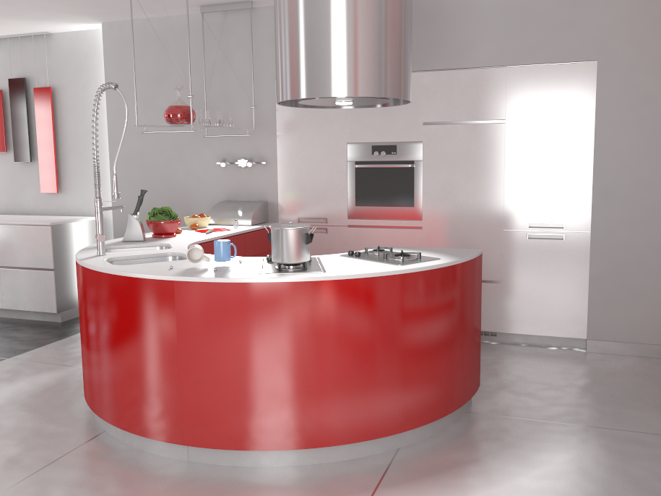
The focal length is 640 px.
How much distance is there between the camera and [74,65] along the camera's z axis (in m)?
6.02

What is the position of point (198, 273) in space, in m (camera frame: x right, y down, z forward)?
(-0.60, 0.12, 2.91)

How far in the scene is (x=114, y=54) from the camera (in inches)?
221

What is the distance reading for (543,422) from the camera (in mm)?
3367

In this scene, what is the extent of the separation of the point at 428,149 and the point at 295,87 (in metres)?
2.15

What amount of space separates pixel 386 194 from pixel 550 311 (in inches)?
58.7

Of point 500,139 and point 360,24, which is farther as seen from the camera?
point 500,139

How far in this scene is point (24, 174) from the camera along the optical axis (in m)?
6.39

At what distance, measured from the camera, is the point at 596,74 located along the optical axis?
433cm

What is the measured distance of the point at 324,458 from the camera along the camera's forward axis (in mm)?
2955

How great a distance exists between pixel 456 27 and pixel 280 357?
2949mm

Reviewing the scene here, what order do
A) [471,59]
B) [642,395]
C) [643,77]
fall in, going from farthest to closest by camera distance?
[471,59] > [643,77] > [642,395]

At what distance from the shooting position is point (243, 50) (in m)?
5.19

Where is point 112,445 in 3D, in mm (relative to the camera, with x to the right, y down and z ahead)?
(-1076, 971, 3188)

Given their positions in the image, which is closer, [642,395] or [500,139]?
[642,395]

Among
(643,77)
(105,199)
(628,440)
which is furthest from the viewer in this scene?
(105,199)

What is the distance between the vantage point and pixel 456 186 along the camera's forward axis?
4750mm

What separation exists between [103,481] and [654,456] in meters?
2.50

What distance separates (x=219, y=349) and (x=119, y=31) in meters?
3.82

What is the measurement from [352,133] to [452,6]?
3.85ft

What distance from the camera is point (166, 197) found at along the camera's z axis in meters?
5.62

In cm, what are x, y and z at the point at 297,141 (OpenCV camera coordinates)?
(-27, -85, 513)
